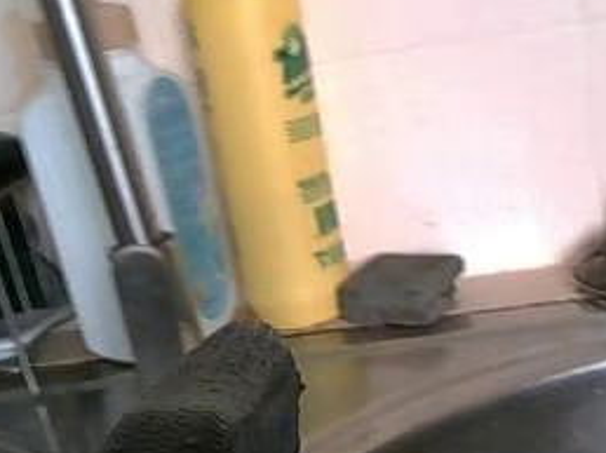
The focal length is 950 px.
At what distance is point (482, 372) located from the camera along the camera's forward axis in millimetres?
378

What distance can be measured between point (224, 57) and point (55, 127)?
0.249 feet

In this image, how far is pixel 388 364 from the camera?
401 millimetres

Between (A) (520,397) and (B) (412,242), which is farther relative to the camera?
(B) (412,242)

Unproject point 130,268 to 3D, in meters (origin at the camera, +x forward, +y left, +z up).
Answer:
(0.326, 0.057, -0.015)

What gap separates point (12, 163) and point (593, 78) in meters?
0.27

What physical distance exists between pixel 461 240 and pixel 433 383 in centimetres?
10.8

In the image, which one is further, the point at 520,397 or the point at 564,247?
the point at 564,247

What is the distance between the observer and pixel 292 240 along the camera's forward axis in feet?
1.42

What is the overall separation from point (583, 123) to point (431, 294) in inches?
4.39

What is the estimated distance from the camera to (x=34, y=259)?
449 millimetres

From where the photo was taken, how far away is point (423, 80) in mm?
450

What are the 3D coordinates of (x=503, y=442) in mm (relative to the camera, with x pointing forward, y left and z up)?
(357, -77, -84)

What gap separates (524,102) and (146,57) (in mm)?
174

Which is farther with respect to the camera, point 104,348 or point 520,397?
point 104,348

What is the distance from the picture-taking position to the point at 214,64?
1.370ft

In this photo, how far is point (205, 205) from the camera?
0.44 metres

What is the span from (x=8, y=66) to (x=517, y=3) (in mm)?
242

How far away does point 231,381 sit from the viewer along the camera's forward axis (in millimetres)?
82

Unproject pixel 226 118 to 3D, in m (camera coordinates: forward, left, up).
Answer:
(0.422, 0.032, 0.046)

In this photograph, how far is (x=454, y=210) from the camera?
46.4 centimetres
